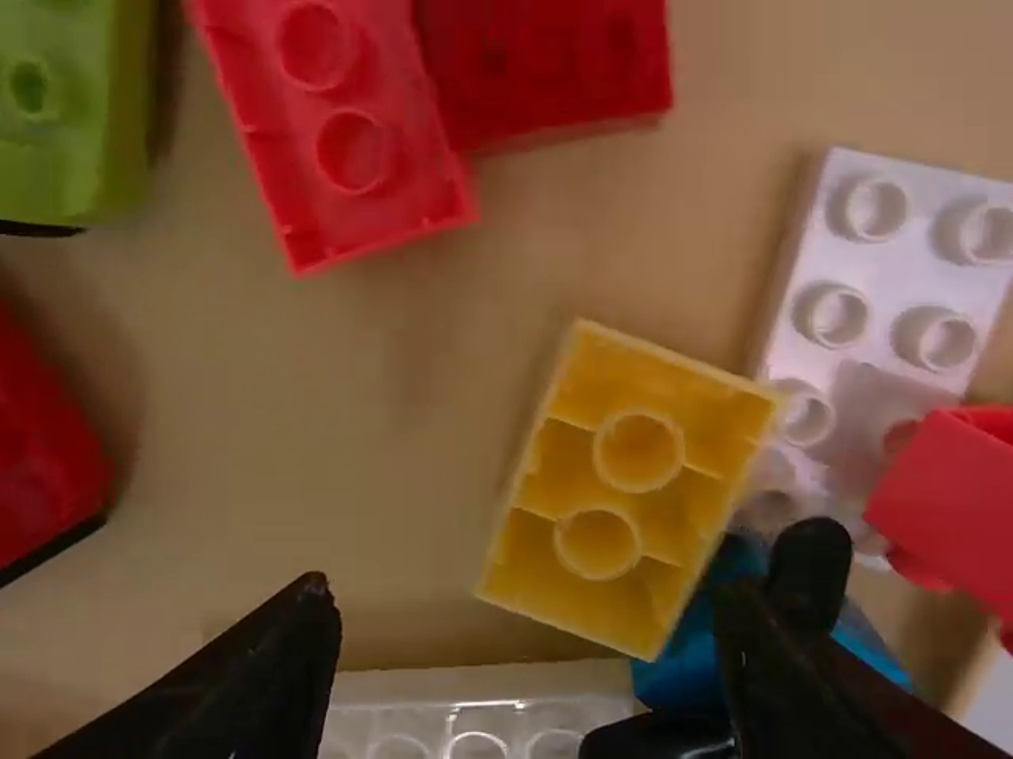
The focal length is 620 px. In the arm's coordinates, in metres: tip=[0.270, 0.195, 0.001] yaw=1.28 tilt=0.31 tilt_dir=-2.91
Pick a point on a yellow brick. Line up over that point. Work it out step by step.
Yellow brick: at (637, 453)
Going straight down, the gripper lands at: (530, 585)
Offset right in the picture: about 0.016 m
Offset up in the picture: about 0.023 m
Picture right, in the arm's axes = (cos(yaw), sin(yaw)) = (cos(1.28), sin(1.28)) = (0.287, 0.958)
Picture up, in the arm's axes = (-sin(yaw), cos(yaw)) = (-0.958, 0.287)
Move = offset right * picture right + offset up * picture up = 0.016 * (0.287, 0.958) + 0.023 * (-0.958, 0.287) = (-0.017, 0.022) m
New position = tip + move = (0.270, 0.195) + (-0.017, 0.022) = (0.253, 0.217) m
Length of the move = sqrt((-0.017)^2 + 0.022^2) = 0.028 m
Lined up before moving (within 0.02 m)? 0.028 >= 0.02, so no
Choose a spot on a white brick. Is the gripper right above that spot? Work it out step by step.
White brick: at (871, 283)
Going straight down, the gripper lands at: (530, 585)
Offset right in the picture: about 0.052 m
Offset up in the picture: about 0.049 m
Picture right, in the arm's axes = (cos(yaw), sin(yaw)) = (cos(1.28), sin(1.28)) = (0.287, 0.958)
Picture up, in the arm's axes = (-sin(yaw), cos(yaw)) = (-0.958, 0.287)
Move = offset right * picture right + offset up * picture up = 0.052 * (0.287, 0.958) + 0.049 * (-0.958, 0.287) = (-0.032, 0.064) m
New position = tip + move = (0.270, 0.195) + (-0.032, 0.064) = (0.238, 0.259) m
Length of the move = sqrt((-0.032)^2 + 0.064^2) = 0.072 m
Lined up (within 0.02 m)? 0.072 >= 0.02, so no
